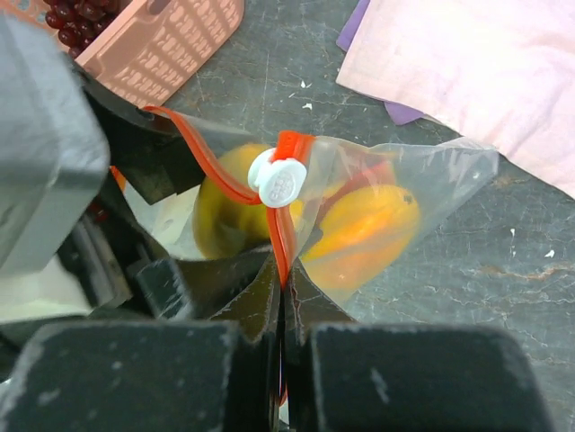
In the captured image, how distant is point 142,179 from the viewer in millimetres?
185

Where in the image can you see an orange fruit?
(364,228)

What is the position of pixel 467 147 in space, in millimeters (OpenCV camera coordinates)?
(195, -75, 376)

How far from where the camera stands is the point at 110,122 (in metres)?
0.14

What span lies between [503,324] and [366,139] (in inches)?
10.25

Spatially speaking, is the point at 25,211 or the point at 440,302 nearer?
the point at 25,211

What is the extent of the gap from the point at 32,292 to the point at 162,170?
0.11 meters

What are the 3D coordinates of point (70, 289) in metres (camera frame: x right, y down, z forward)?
(-0.061, 0.020, 0.098)

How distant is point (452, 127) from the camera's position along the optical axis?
1.225 feet

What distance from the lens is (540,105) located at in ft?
1.19

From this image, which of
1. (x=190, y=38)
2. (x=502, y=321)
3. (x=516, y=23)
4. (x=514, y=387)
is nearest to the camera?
(x=514, y=387)

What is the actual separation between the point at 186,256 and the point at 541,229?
1.320ft

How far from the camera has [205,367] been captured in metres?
0.03

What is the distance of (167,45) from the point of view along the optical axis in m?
0.31

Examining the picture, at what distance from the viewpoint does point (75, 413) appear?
29 mm

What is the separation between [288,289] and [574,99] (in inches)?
16.24

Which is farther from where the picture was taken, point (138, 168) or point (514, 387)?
point (138, 168)

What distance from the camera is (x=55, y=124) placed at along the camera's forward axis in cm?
6.1
